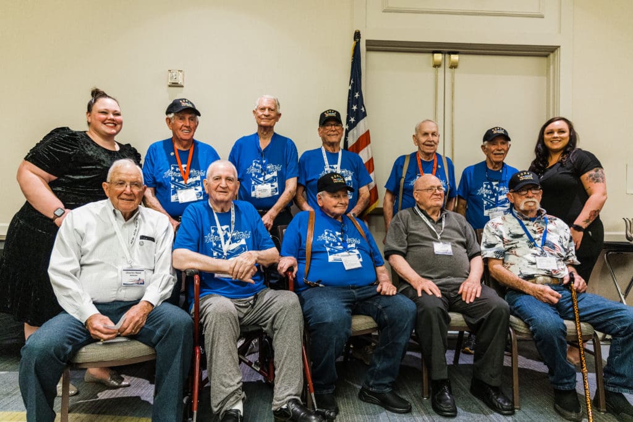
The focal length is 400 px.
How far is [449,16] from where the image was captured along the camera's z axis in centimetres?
380

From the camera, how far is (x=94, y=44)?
11.9 feet

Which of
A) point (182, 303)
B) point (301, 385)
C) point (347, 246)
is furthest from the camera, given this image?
point (182, 303)

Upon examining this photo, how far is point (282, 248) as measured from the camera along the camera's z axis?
2516 mm

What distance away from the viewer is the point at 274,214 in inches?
113

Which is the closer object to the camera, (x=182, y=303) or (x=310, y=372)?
(x=310, y=372)

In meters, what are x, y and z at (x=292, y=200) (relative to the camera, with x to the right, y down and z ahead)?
(-0.19, -0.08, 3.15)

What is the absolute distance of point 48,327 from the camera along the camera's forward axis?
1804 millimetres

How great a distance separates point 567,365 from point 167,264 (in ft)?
7.39

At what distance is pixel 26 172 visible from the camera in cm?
226

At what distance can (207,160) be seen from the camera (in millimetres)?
2801

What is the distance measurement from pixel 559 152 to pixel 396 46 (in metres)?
1.79

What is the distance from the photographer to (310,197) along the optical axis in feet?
10.3

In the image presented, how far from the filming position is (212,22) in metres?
3.67

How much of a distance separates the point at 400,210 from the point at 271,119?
1.20 meters

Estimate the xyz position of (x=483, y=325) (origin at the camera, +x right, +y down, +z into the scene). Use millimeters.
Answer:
(978, 672, 2320)

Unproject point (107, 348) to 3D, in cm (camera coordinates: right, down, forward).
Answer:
(-96, 63, 182)

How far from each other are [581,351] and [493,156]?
156 centimetres

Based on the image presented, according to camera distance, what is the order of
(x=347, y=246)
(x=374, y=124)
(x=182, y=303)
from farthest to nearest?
(x=374, y=124) → (x=182, y=303) → (x=347, y=246)

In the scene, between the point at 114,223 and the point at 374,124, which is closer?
the point at 114,223

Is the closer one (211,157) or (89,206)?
(89,206)

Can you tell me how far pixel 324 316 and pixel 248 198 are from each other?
116 cm

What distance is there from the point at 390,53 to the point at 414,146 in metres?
0.94
